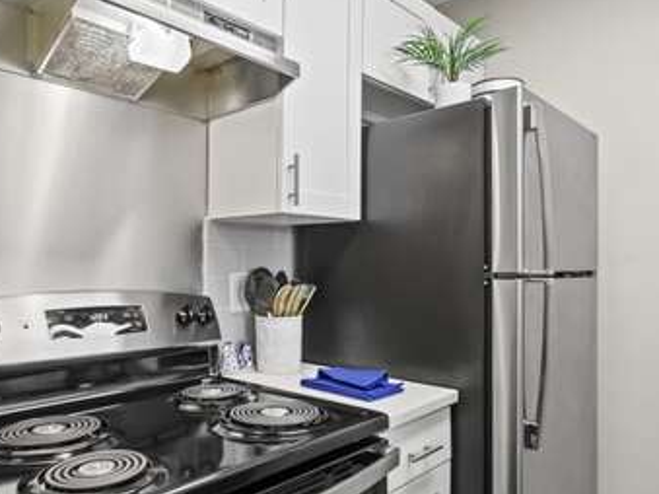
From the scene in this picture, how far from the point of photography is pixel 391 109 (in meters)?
2.38

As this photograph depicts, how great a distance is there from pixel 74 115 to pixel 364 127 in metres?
1.01

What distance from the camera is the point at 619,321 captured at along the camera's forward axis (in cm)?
224

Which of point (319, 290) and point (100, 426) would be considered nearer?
point (100, 426)

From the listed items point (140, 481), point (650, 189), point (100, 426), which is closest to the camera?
point (140, 481)

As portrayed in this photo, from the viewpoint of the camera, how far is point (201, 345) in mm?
1634

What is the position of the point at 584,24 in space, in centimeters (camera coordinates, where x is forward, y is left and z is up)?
(238, -103, 92)

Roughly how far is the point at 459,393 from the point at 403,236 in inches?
20.5

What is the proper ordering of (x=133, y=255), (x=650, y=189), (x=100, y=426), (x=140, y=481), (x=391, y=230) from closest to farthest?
(x=140, y=481) < (x=100, y=426) < (x=133, y=255) < (x=391, y=230) < (x=650, y=189)

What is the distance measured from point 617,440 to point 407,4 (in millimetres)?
1894

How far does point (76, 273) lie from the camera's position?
139 cm

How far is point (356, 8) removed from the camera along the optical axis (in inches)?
74.1

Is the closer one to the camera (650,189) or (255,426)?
(255,426)

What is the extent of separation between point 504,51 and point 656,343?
138 cm

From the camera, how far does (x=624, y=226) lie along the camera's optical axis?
225cm

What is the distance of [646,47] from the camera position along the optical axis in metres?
2.24

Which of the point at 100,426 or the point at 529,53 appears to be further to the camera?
the point at 529,53

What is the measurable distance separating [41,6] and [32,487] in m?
1.11

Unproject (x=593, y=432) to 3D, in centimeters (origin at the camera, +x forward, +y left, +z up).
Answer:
(217, -101, -73)

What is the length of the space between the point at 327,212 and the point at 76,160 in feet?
2.57

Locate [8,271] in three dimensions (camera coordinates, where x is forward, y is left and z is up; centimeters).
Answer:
(125, 83, -6)

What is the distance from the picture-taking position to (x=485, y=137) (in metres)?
1.59

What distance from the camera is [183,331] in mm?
1591
